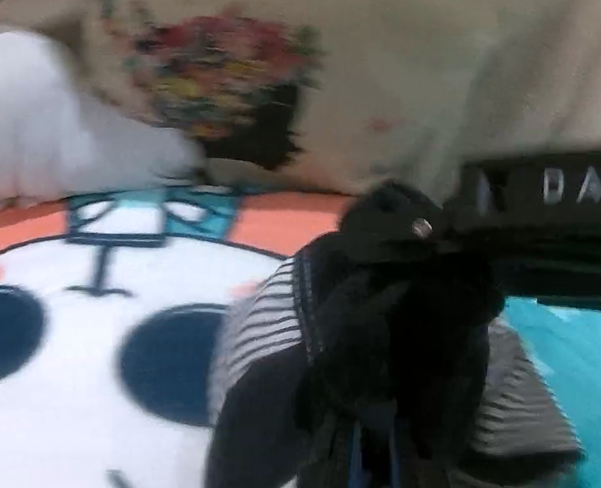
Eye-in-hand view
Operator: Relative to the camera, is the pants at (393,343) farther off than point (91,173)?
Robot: no
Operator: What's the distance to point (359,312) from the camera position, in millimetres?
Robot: Looks like 122 millimetres.
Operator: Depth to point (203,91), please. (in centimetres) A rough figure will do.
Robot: Roughly 28 centimetres from the viewpoint.
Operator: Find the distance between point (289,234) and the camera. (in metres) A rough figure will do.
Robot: It's 0.31 metres away.
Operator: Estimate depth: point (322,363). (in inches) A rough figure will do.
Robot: It's 5 inches away.
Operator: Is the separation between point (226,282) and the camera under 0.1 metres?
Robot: no
